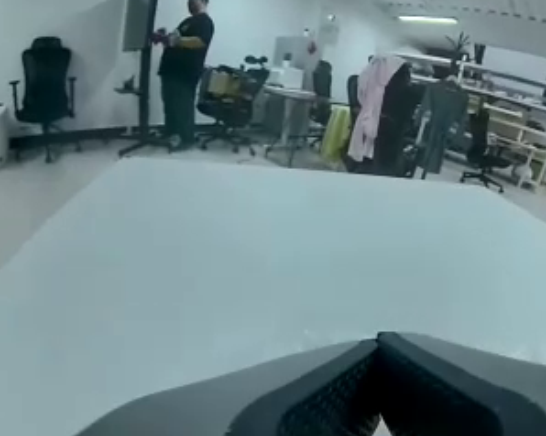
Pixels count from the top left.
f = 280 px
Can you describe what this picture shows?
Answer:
A dark gripper points over an empty white tabletop, with office chairs, draped clothes, desks and a standing person in the room behind it.
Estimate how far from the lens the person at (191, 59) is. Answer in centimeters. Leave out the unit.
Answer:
248.2
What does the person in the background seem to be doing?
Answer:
Standing and handling something
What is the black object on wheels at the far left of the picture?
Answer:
An office chair
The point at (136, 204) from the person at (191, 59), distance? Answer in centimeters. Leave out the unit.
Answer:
266.7
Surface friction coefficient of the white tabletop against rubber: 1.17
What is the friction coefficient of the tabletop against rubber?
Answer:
The tabletop's friction coefficient against rubber is 1.17.
